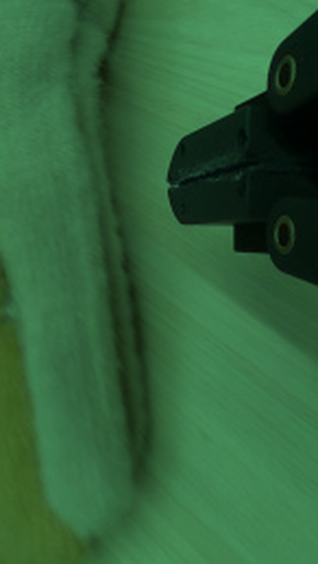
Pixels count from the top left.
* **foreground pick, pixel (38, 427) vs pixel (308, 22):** Pixel (308, 22)
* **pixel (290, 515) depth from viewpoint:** 115 mm
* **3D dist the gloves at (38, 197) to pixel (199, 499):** 87 mm
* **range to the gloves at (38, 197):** 122 mm
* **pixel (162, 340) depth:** 134 mm
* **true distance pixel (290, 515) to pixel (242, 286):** 54 mm
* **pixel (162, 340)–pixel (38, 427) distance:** 40 mm
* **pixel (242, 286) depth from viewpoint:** 124 mm
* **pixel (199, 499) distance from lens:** 126 mm
